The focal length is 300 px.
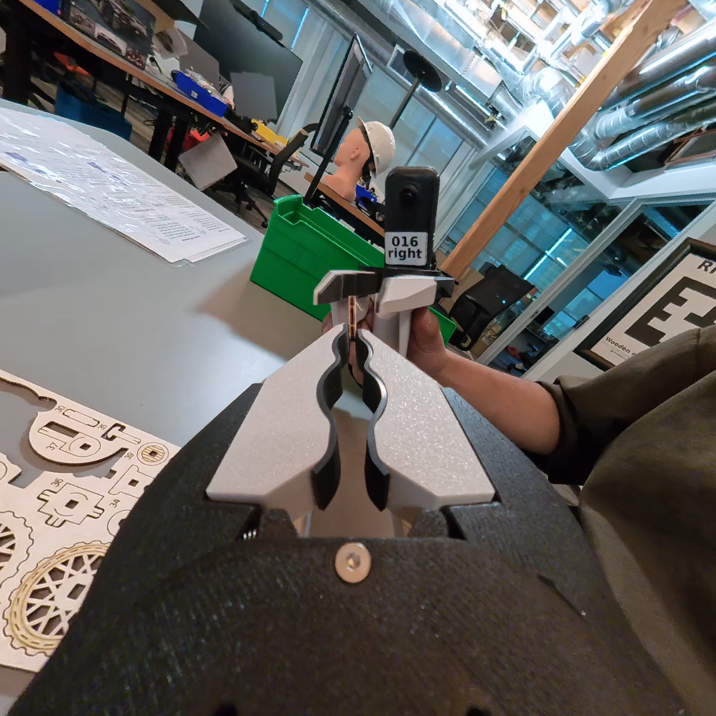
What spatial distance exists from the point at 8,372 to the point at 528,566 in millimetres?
230

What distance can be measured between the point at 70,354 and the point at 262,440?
0.581 ft

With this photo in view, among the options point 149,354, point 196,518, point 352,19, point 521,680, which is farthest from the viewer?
point 352,19

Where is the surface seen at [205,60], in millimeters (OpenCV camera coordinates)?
(-1386, -2706, 2733)

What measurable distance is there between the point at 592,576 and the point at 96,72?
8.490 ft

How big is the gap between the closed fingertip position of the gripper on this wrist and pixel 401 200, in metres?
0.16

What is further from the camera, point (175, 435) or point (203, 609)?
point (175, 435)

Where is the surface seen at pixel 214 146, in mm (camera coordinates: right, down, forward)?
(-1240, -1835, 2605)

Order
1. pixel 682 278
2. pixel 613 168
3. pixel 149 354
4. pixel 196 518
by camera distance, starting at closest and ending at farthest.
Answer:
pixel 196 518, pixel 149 354, pixel 682 278, pixel 613 168

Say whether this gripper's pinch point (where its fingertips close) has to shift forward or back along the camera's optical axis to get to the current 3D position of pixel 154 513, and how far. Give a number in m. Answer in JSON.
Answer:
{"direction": "back", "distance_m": 0.092}

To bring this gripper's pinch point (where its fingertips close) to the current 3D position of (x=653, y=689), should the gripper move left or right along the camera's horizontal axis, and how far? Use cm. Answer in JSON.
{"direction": "right", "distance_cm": 4.0}

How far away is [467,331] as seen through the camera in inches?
86.84

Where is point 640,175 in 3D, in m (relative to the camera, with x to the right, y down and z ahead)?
(3.086, -1.990, 3.281)

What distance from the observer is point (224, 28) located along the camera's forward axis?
14.998ft

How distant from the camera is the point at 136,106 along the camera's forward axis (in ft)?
12.06

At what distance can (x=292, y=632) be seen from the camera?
4.3 cm

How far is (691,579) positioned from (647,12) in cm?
338.8

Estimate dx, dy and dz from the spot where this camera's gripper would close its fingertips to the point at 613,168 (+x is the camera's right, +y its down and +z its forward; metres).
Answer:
(2.869, -2.117, 3.224)

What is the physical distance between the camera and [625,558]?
0.24m

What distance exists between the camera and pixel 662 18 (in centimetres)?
195.1

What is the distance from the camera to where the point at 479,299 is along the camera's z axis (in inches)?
92.99

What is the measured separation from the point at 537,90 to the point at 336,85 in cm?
342.8

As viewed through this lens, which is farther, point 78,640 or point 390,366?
point 390,366

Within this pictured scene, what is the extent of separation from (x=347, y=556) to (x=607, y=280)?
19.055 ft

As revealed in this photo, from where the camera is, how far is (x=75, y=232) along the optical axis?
0.26 metres

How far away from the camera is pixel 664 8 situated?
193.0 centimetres

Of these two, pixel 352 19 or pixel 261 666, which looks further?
pixel 352 19
